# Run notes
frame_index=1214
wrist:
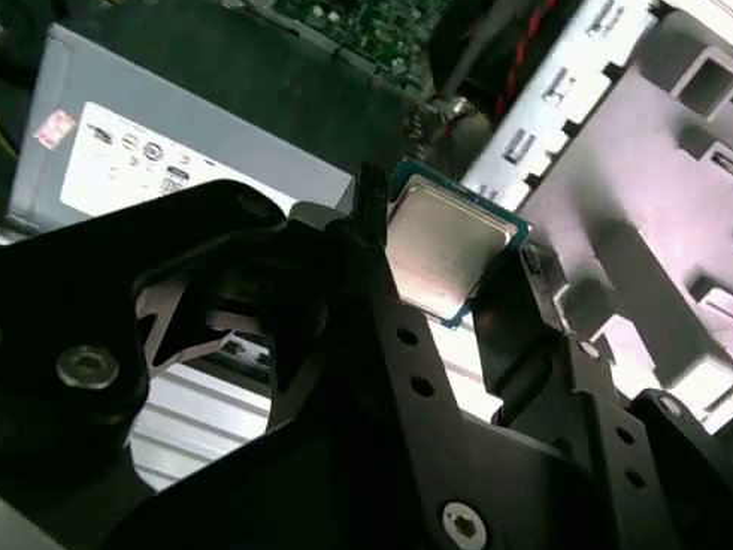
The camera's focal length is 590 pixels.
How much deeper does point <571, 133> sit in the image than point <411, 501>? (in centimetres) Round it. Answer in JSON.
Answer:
{"answer_cm": 30}
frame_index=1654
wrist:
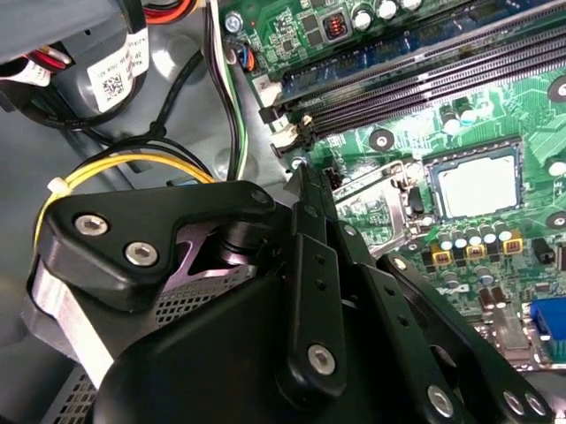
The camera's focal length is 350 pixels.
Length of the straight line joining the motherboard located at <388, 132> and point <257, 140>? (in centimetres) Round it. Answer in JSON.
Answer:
{"answer_cm": 7}
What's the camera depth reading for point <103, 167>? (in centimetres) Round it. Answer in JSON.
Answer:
{"answer_cm": 13}
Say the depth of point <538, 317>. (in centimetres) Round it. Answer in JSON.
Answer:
{"answer_cm": 22}
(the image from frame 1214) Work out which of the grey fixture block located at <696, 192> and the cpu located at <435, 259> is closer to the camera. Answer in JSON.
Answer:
{"answer": "cpu"}
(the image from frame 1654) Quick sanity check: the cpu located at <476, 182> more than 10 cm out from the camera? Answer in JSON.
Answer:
{"answer": true}
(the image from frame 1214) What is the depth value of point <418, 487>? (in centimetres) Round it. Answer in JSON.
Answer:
{"answer_cm": 6}
